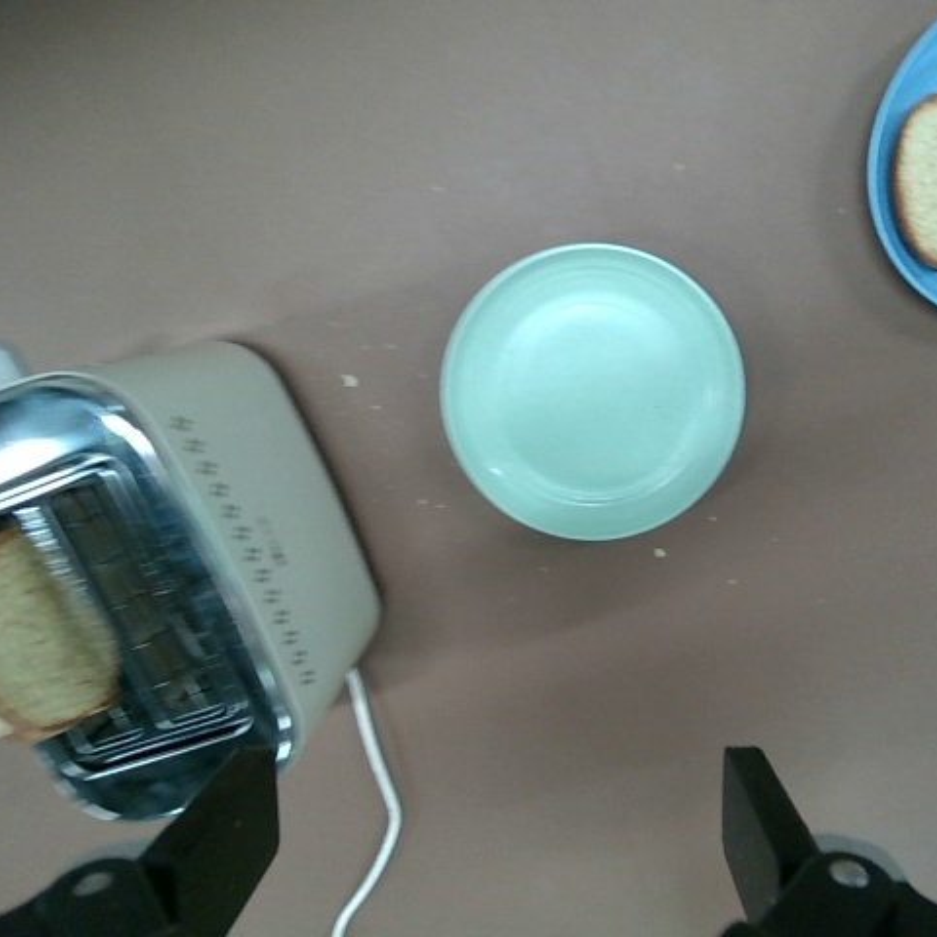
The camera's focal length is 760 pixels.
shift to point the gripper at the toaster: 18.1 cm left / 4.3 cm up
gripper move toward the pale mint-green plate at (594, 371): 3.9 cm right / 10.3 cm up / 35.9 cm forward
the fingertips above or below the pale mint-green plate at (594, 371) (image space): below
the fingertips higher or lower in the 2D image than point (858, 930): higher
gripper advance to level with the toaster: 21.2 cm
